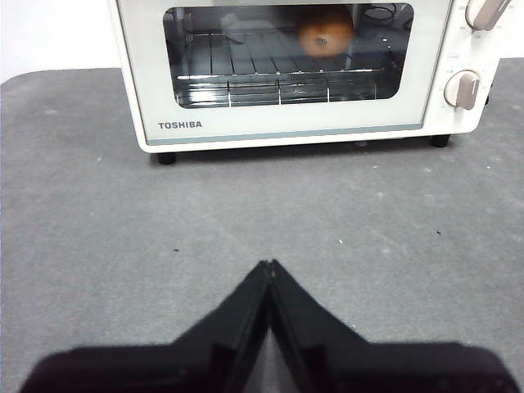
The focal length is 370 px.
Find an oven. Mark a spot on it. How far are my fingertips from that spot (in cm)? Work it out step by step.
Where the fingertips would meet: at (271, 286), depth ≈ 12.3 cm
Oven: at (286, 130), depth ≈ 38.7 cm
Forward = object depth - fingertip depth = 38.7 - 12.3 = 26.4 cm
Right of the fingertips ≈ 1.9 cm
Down from the fingertips ≈ -9.9 cm
Straight-line distance = √(forward² + right² + down²) = √(26.4² + 1.9² + (-9.9)²) = 28.3 cm
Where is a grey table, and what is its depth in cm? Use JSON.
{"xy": [124, 228], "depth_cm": 32.0}
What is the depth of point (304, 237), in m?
0.309
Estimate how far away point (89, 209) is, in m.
0.344
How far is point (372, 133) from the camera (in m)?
0.400
